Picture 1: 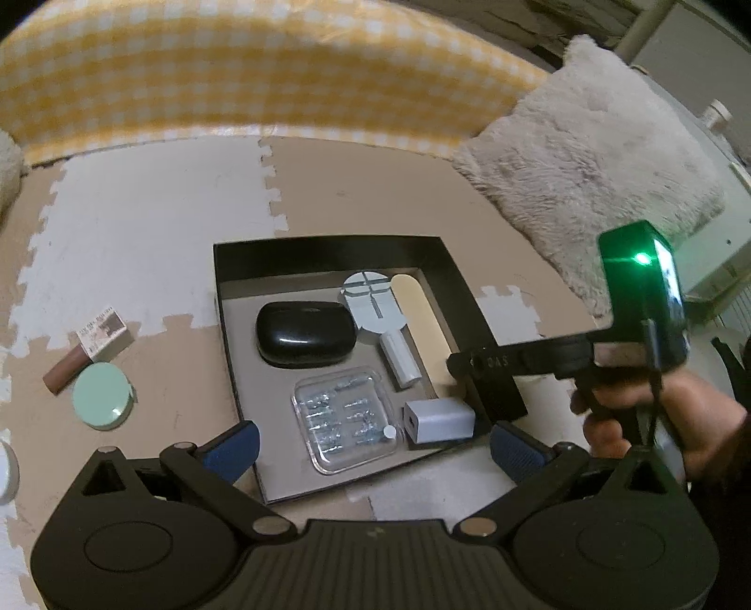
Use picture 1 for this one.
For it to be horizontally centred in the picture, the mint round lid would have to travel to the right.
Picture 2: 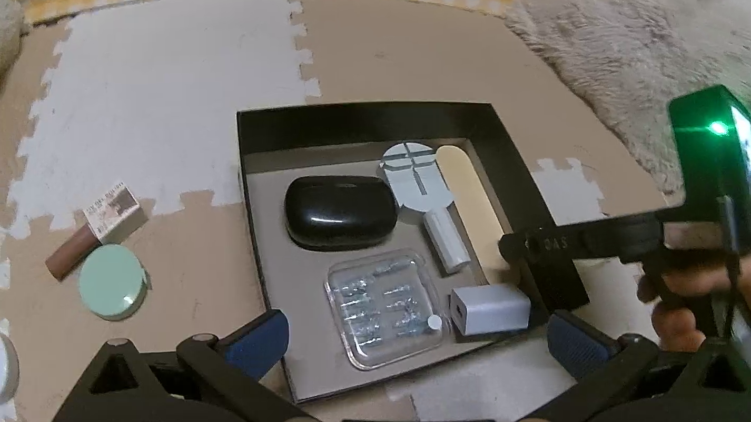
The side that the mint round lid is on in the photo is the left.
